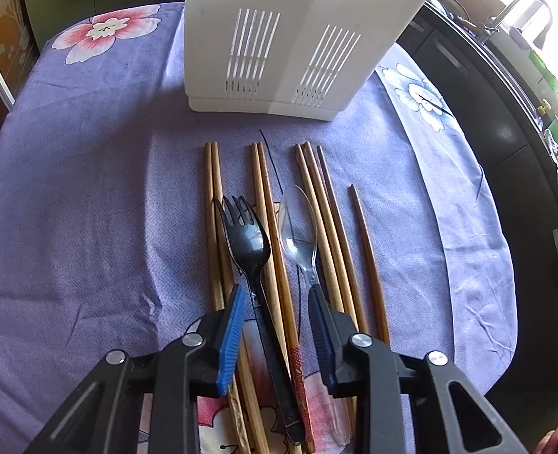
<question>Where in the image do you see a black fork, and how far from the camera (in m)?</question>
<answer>(246, 240), 0.150m</answer>
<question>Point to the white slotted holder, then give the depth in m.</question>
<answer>(290, 32), 0.122m</answer>
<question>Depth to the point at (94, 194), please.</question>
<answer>0.143m</answer>
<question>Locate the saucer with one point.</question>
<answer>no saucer in this image</answer>
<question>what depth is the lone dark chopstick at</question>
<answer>0.182m</answer>
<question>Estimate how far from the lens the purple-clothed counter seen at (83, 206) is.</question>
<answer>0.138m</answer>
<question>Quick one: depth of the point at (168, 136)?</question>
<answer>0.171m</answer>
